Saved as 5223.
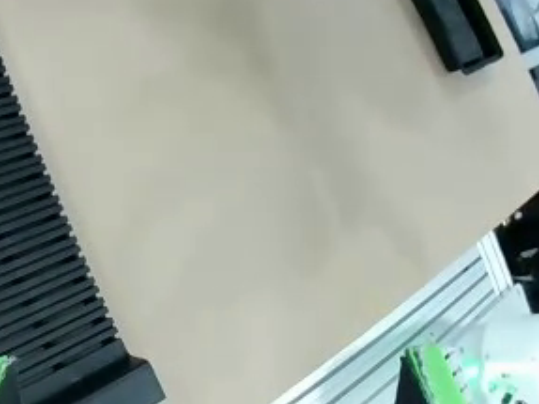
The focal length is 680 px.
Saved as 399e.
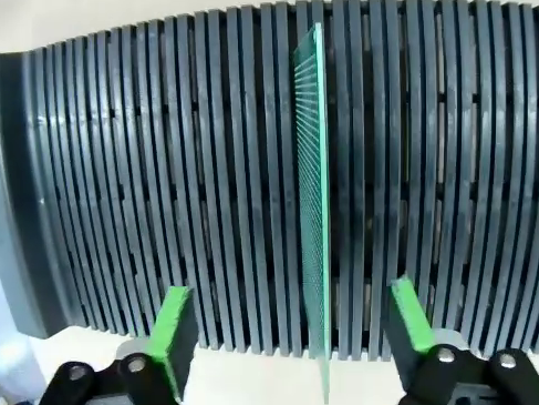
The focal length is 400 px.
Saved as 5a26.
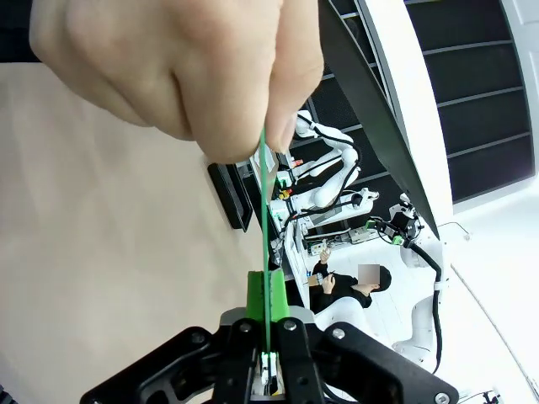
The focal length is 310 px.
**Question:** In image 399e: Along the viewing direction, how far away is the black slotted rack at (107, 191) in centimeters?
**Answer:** 20.7 centimeters.

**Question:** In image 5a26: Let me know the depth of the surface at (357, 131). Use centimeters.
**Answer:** I'd say 434.5 centimeters.

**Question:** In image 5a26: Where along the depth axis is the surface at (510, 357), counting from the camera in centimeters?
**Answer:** Depth: 228.5 centimeters.

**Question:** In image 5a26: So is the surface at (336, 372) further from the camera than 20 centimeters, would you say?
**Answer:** No.

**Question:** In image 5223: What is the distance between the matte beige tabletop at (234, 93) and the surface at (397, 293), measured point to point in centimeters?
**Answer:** About 26.9 centimeters apart.

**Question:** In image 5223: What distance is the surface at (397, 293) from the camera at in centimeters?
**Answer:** The surface at (397, 293) sits about 70.3 centimeters away.

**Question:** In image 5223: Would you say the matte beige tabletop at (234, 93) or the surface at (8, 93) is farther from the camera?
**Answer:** The matte beige tabletop at (234, 93).

